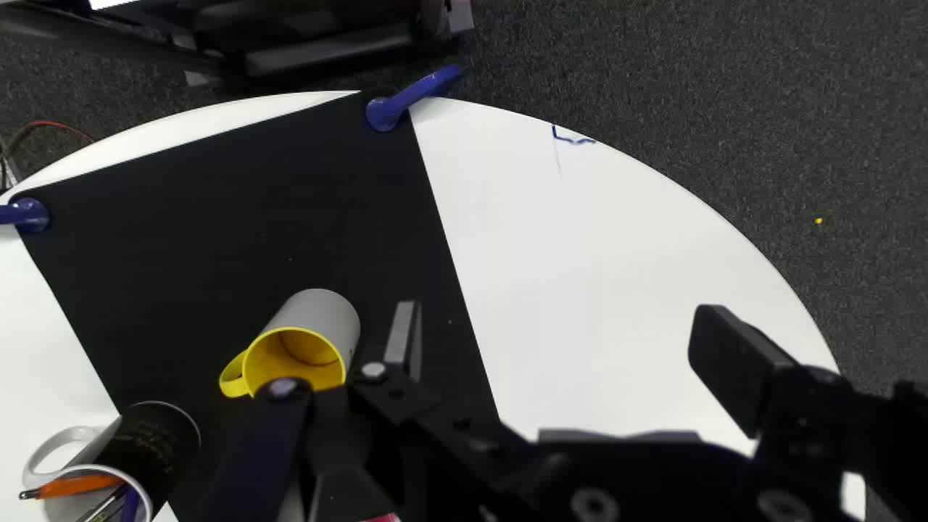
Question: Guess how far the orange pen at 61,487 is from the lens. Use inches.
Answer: The camera is 16.2 inches from the orange pen at 61,487.

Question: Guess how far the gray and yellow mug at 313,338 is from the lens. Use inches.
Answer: 19.1 inches, roughly.

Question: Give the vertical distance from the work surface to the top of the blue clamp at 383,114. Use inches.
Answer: Its top is 0.7 inches up.

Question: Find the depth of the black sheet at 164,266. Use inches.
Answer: Its depth is about 18.4 inches.

